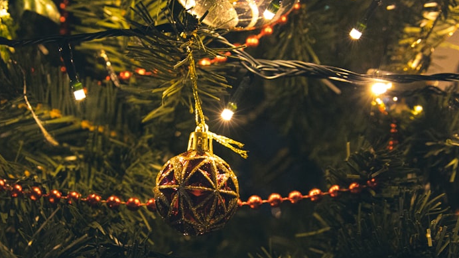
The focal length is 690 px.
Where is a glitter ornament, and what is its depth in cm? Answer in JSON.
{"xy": [197, 188], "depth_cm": 41.8}
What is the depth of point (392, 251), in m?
0.423
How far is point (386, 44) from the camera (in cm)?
56.7
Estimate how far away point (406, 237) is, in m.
0.419
